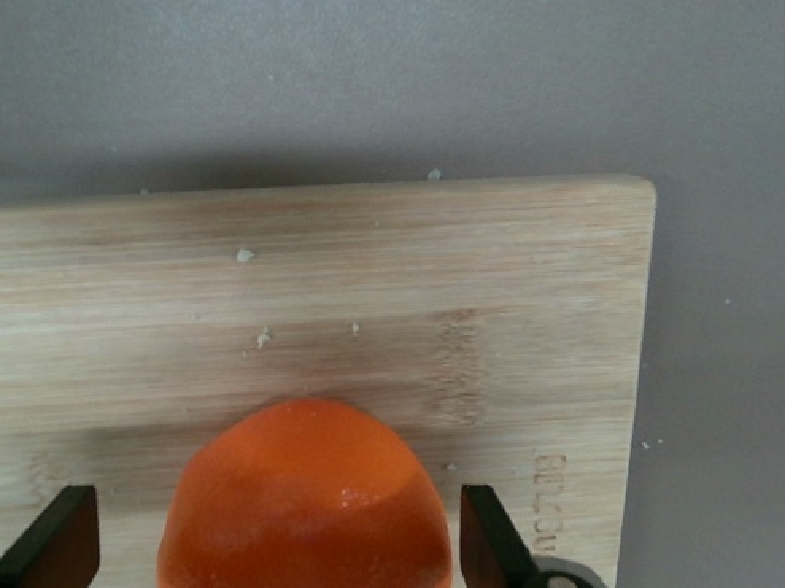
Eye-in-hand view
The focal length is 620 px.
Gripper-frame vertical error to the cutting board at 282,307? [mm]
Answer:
The gripper's vertical error to the cutting board at 282,307, expressed in its own frame, is 50mm up.
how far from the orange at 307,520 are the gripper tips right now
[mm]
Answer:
Measured from the fingertips, the orange at 307,520 is 32mm away.
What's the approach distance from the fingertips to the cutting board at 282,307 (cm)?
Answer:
The remaining forward travel before the fingers are even with the cutting board at 282,307 is 1.2cm.
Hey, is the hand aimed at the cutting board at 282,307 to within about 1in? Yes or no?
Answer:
No.
